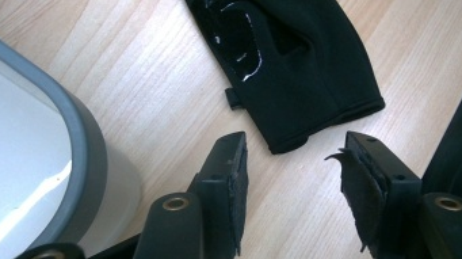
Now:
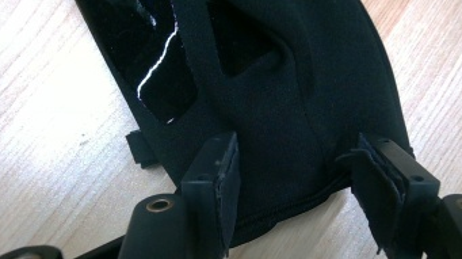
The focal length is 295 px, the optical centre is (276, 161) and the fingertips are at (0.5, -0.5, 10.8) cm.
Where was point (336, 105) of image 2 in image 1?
[341, 74]
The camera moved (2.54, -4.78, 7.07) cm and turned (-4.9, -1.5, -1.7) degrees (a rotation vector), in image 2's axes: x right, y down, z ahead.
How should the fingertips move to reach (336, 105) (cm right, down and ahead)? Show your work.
In image 1: (341, 74)
Lens distortion: small
Corrected for the turn = (341, 74) rotated by (4.9, 1.5, 1.7) degrees = (354, 47)
Shift in y = 47 - 105 = -58 px
Pixels from centre = 47 - 161 = -114 px
Depth = (focal length * move down - pixels from centre * move ahead) / shift = (295 * (-4.78) - (-114) * 7.07) / (-58) = (-1410.1 - (-805.98)) / (-58) = -604.12 / (-58) = 10.4 cm
Right of the camera = (x - centre x) * depth / focal length = (336 - 276) * 10.4 / 295 = 2.1 cm
Down from the camera = (y - centre y) * depth / focal length = (105 - 161) * 10.4 / 295 = -2.0 cm
From the fingertips = (right, down, depth) - fingertips = (2.1, -2.0, 10.4) - (0.5, -0.5, 10.8) = (1.6, -1.5, -0.4) cm
Between the fingers? maybe
